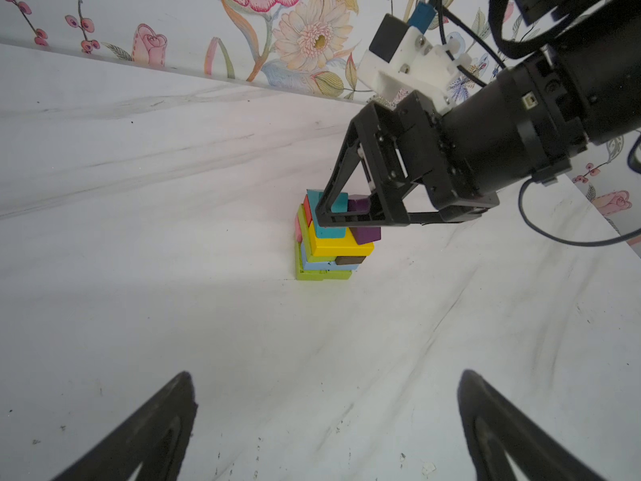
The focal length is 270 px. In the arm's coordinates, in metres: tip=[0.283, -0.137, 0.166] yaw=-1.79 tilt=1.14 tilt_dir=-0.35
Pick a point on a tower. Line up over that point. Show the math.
Tower: pixel (330, 245)
Going straight down, the gripper lands at: (270, 428)
Gap right in the picture ≈ 0.033 m
Gap up in the picture ≈ 0.130 m
Picture right, in the arm's axes = (cos(yaw), sin(yaw)) = (cos(-1.79), sin(-1.79)) = (-0.217, -0.976)
Picture up, in the arm's axes = (-sin(yaw), cos(yaw)) = (0.976, -0.217)
Move = gap right × picture right + gap up × picture up = 0.033 × (-0.217, -0.976) + 0.130 × (0.976, -0.217) = (0.120, -0.060) m
Target = tip + move = (0.283, -0.137) + (0.120, -0.060) = (0.403, -0.197) m
Length of the move = √(0.120² + (-0.060)²) = 0.134 m
Lined up before moving (within 0.02 m)? 0.134 ≥ 0.02, so no
